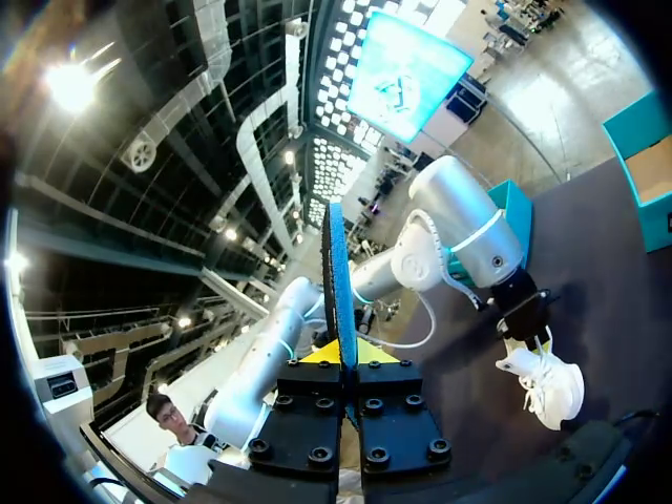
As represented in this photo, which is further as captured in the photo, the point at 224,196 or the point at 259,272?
the point at 259,272

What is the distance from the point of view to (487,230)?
0.800ft

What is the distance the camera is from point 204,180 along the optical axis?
14.658 ft

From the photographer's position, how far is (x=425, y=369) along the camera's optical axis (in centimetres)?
69.2

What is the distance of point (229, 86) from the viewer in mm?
3323

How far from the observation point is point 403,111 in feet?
4.481

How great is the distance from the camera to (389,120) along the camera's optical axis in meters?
1.528

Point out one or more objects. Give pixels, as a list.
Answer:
- insole (336, 277)

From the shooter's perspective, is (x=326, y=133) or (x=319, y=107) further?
(x=326, y=133)

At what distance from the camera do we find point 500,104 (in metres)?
2.886

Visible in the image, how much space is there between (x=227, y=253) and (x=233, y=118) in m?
4.664

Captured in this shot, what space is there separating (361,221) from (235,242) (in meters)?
4.352

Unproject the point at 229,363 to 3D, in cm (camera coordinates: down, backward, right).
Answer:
(232.5, -394.3, -267.0)

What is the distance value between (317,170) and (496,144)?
242.10 inches

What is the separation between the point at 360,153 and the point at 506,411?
761.3cm

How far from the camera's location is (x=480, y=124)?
3547 millimetres

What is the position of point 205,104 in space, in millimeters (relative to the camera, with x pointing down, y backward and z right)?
(-3273, -3070, -3092)
